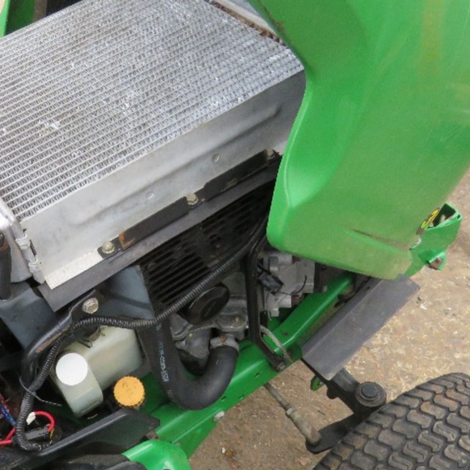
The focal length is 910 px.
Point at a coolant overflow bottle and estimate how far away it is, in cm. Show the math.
Position in the image: (78, 383)
Endpoints: (64, 354), (89, 410)
Apparent size = sqrt((89 - 64)^2 + (410 - 354)^2) = 61 px
Physical size: about 7.6 cm
Distance = focal length * physical size / apparent size = 910 * 7.6 / 61 = 113.4 cm
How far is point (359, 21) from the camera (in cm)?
82.0
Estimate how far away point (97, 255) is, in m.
1.05
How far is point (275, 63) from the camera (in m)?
1.07
